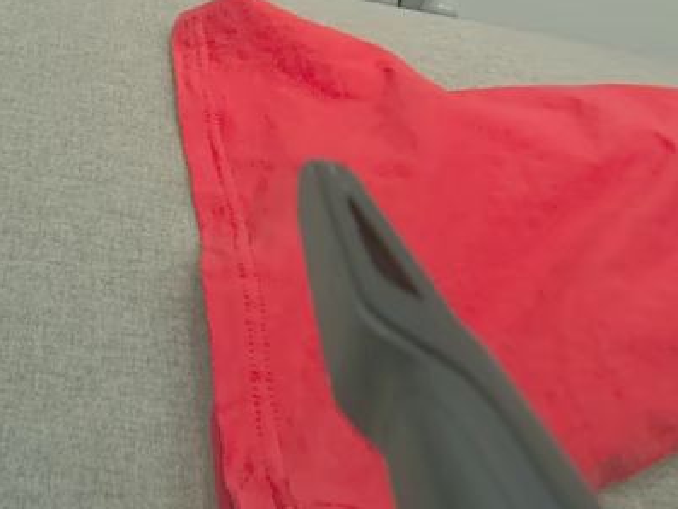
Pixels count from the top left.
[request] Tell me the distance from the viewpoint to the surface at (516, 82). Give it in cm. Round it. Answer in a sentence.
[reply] That's 49cm.
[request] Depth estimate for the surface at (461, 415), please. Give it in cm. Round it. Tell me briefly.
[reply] 8cm or so.
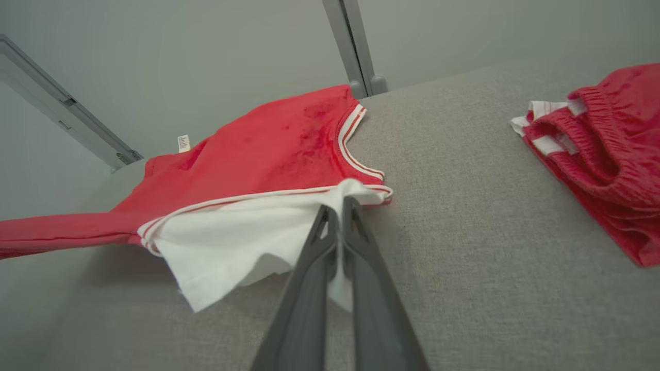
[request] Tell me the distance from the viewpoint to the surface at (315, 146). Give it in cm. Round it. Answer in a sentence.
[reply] That's 30cm.
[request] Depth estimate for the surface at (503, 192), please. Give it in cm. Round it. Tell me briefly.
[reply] 20cm or so.
